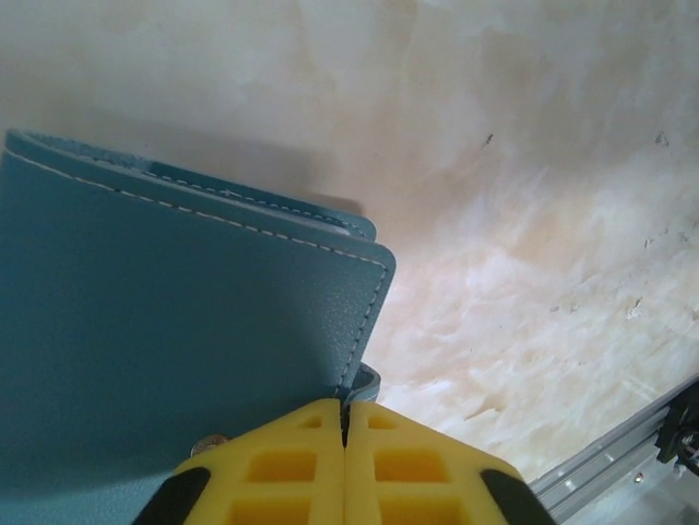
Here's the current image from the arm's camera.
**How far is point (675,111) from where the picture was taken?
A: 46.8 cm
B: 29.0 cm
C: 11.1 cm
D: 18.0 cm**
D

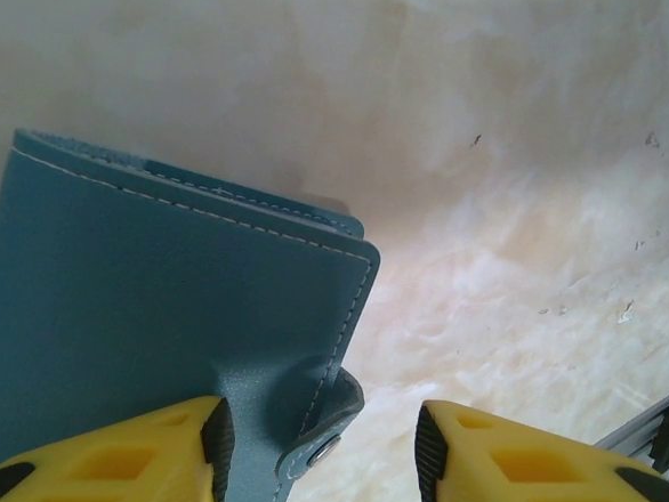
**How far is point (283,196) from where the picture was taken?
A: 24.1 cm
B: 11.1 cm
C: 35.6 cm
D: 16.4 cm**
B

